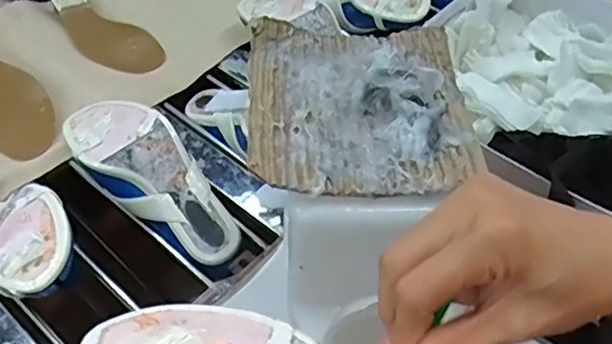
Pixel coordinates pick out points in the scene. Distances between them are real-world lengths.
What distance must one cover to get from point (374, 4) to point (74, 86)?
392 millimetres

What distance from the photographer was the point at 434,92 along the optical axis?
0.44 m

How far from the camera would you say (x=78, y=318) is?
814 mm

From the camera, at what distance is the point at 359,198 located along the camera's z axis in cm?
38.5

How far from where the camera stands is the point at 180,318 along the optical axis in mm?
308

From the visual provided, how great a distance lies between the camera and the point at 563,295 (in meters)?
0.25

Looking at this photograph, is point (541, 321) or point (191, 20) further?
point (191, 20)

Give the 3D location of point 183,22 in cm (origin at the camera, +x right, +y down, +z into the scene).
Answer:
(-17.3, -21.3, 84.8)

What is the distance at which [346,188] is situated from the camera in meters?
0.39

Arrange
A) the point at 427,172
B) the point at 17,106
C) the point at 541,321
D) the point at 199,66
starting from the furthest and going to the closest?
1. the point at 199,66
2. the point at 17,106
3. the point at 427,172
4. the point at 541,321

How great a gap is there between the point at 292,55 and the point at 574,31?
386mm

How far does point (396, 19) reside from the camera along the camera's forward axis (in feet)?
2.47

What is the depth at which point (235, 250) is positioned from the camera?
0.59 m

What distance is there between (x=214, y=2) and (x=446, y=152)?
0.58m

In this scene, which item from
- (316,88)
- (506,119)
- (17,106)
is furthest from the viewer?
(17,106)

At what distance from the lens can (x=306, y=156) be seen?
403 millimetres

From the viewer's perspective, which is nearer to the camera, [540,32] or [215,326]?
[215,326]

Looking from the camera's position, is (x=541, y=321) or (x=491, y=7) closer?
(x=541, y=321)

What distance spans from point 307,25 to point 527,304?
0.55 m

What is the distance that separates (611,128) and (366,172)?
0.29m

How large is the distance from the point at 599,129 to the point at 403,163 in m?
0.26

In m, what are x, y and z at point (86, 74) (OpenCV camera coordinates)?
(-0.277, -0.123, 0.756)

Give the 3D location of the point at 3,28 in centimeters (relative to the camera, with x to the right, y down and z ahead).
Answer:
(-41.4, -19.6, 81.7)
